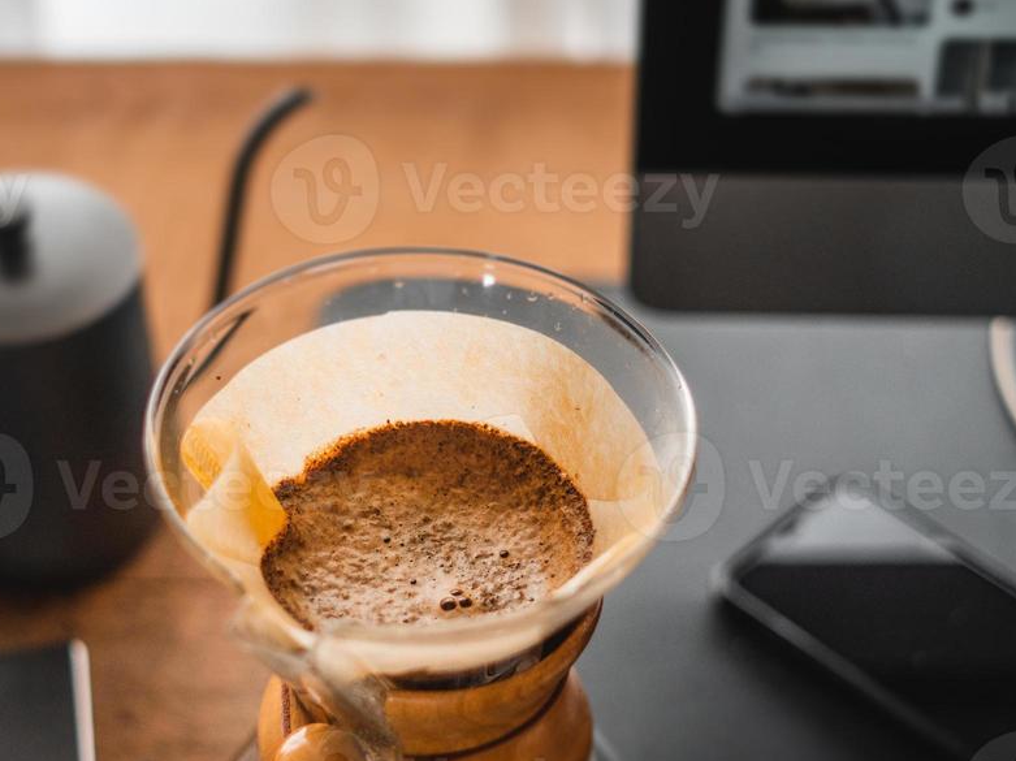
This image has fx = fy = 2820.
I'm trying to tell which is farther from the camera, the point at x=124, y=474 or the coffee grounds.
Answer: point at x=124, y=474
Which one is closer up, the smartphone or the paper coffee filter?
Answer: paper coffee filter
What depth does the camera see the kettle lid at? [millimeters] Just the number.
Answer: 833
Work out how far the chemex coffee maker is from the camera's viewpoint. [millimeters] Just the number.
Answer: 667
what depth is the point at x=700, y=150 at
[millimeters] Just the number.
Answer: 807
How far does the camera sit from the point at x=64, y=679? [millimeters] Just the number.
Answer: 858
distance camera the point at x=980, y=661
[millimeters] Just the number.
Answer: 844
